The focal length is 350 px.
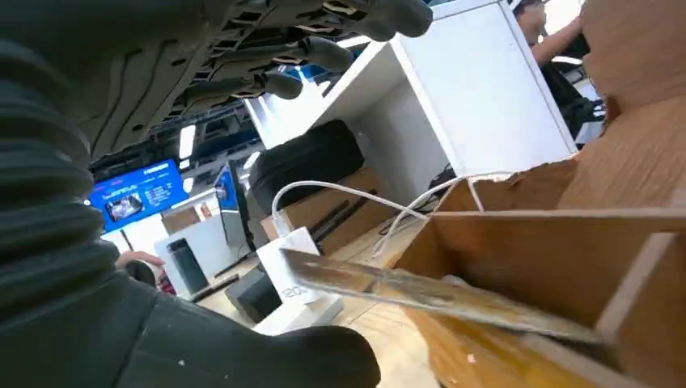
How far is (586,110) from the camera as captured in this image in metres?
1.754

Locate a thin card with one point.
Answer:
(437, 295)
